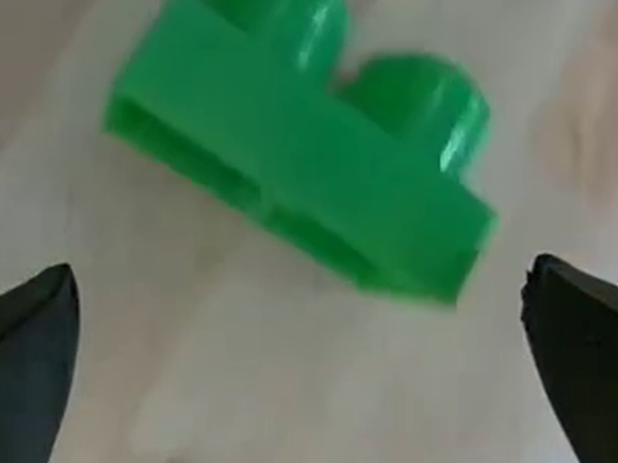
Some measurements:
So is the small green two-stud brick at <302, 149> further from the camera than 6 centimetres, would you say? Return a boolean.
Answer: True
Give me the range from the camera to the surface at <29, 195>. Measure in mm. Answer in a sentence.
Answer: From the viewpoint of this photo, the surface at <29, 195> is 123 millimetres away.
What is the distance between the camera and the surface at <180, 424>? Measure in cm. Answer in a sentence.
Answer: The camera is separated from the surface at <180, 424> by 13.6 centimetres.
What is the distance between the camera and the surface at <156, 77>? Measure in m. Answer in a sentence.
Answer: The z-distance from the camera to the surface at <156, 77> is 0.101 metres.
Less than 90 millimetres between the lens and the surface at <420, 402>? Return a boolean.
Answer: False
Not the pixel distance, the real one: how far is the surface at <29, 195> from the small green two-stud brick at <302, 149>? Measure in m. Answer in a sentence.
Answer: The estimated distance from the small green two-stud brick at <302, 149> to the surface at <29, 195> is 0.055 metres.
